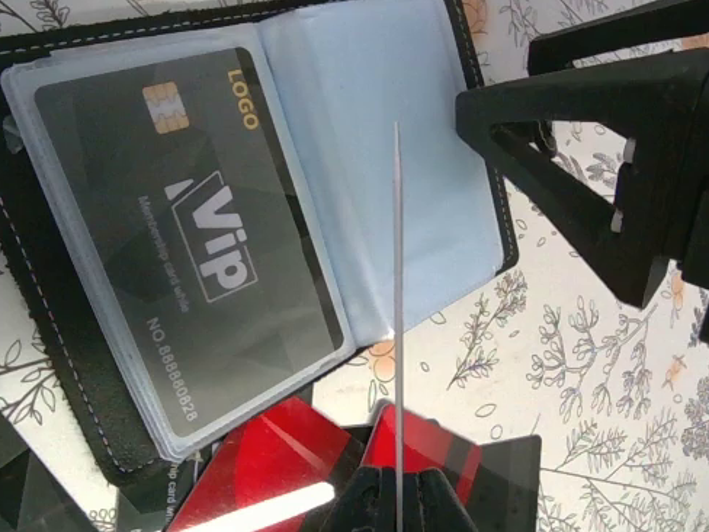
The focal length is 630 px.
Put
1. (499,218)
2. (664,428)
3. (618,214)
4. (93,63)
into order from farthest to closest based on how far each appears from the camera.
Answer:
(664,428), (499,218), (618,214), (93,63)

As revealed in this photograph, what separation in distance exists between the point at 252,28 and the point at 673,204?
0.12m

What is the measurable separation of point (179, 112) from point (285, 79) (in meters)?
0.03

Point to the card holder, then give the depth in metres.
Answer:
[381, 73], 0.184 metres

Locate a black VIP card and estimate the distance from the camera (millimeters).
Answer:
(193, 233), 156 millimeters

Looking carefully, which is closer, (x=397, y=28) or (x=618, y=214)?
(x=618, y=214)

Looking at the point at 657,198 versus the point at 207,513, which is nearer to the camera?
the point at 657,198

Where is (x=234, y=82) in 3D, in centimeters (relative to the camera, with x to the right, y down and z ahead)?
(-3.0, -4.6, 16.1)

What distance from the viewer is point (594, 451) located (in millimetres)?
277

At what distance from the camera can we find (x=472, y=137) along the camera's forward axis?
19.8 centimetres

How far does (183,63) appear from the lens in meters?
0.15

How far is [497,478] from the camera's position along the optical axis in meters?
0.24

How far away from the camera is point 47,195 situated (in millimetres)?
138

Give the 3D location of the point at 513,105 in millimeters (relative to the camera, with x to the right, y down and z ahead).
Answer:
(45, -46, 178)

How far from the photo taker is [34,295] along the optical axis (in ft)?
0.47

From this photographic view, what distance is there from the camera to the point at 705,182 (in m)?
0.14

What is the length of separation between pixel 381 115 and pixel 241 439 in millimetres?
100

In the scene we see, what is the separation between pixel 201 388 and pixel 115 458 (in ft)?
0.09

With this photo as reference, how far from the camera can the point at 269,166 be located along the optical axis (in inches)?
6.59

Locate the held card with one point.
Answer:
[395, 292]
